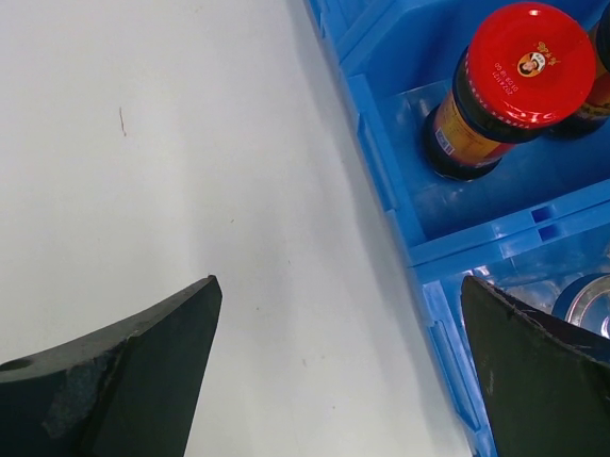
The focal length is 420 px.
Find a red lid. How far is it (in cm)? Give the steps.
Location: (530, 66)
Edges: (477, 29), (584, 100)
Size in the image = sqrt((584 - 477)^2 + (100 - 29)^2) = 128 px
True size: about 6.6 cm
Distance = focal length * true size / size in the image = 420 * 6.6 / 128 = 21.7 cm
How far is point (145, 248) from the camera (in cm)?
32.6
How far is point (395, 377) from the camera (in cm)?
32.3
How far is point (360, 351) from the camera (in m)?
0.32
